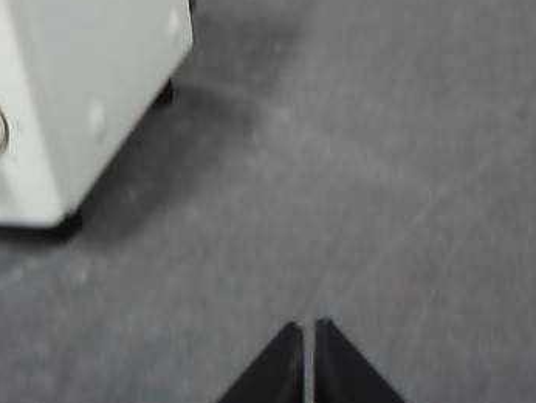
**Question:** The steamer located at (0, 10): lateral and vertical shift needed to align the TCP? [mm] Answer in JSON. Use signs: + is left and down.
**Answer:** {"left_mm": 113, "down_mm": -36}

**Question:** would 80 millimeters of forward travel leave the gripper short of the steamer located at (0, 10)
Answer in JSON.
**Answer:** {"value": true}

